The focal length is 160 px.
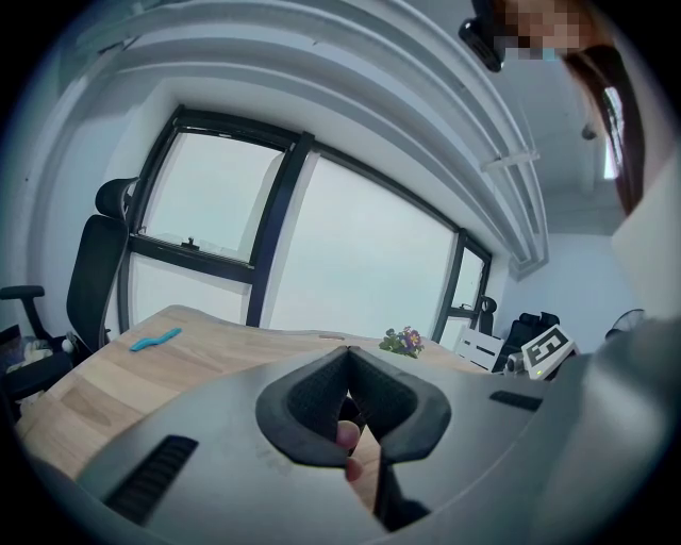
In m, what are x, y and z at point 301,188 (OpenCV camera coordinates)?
(-0.255, -0.498, 0.897)

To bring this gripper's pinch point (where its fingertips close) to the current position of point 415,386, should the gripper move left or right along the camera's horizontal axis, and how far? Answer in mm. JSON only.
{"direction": "right", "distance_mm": 22}

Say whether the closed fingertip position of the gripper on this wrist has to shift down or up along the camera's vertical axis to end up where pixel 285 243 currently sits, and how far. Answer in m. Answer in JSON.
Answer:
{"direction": "up", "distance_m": 0.216}

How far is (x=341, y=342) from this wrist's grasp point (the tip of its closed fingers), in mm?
599

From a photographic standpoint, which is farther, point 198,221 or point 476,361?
point 476,361

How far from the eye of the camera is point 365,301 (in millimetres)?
1157

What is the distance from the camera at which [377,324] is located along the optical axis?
1.224m

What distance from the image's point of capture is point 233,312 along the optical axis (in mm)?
808

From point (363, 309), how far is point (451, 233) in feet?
4.015

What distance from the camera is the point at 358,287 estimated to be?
112.2cm

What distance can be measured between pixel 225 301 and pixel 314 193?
840 millimetres

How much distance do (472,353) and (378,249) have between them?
3.649 ft

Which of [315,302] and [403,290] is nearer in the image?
[315,302]

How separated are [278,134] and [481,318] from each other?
6.800 ft

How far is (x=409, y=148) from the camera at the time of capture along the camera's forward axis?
2.536 ft

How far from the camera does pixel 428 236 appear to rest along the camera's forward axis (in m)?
1.333

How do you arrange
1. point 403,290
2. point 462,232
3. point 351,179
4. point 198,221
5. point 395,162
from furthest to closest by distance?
point 462,232 > point 403,290 > point 351,179 > point 395,162 > point 198,221

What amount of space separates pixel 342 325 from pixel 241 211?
979 millimetres

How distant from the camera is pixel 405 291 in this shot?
51.05 inches

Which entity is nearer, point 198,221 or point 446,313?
point 198,221

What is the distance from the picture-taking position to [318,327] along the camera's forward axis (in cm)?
104.6

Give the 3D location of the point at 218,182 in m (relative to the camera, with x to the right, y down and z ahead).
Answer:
(-0.716, -0.506, 0.713)

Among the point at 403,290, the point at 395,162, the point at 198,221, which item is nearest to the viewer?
the point at 198,221

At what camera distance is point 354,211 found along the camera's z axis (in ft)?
3.439

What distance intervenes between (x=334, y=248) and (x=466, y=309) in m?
1.814

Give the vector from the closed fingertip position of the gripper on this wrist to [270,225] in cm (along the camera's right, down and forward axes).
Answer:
(-38.7, -29.1, 66.7)

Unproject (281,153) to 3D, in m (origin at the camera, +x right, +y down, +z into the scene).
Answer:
(-0.367, -0.692, 0.790)
